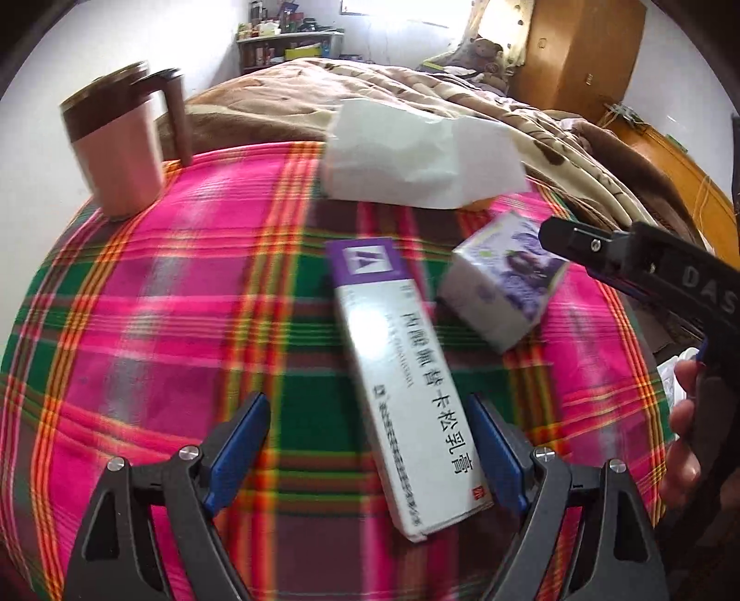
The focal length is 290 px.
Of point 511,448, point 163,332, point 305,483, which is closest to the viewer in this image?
point 511,448

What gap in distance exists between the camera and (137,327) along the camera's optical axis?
122 millimetres

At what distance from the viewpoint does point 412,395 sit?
0.339 ft

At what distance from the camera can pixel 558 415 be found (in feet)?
0.400

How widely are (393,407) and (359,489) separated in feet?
0.124

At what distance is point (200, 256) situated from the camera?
154 mm

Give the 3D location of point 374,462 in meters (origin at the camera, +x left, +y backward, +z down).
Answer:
(-0.003, -0.106, 0.058)

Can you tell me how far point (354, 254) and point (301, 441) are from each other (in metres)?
0.089

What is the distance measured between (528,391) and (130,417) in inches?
7.95

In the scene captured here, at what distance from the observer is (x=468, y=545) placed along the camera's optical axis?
0.287 ft

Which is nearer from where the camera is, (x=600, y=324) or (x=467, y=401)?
(x=467, y=401)

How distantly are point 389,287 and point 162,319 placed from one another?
0.122 m

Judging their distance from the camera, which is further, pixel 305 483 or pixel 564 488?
pixel 305 483

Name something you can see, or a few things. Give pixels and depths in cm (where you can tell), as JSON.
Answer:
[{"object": "purple milk carton", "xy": [504, 287], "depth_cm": 11.6}, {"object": "brown lid", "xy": [106, 101]}, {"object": "white tissue", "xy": [416, 162], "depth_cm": 16.3}, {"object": "plaid cloth", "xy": [185, 324], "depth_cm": 12.8}]

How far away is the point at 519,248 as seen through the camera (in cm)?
13.1

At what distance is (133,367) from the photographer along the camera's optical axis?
0.362 ft

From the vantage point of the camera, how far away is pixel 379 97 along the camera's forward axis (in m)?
0.528

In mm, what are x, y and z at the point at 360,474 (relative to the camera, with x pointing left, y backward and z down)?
(2, -103, 62)
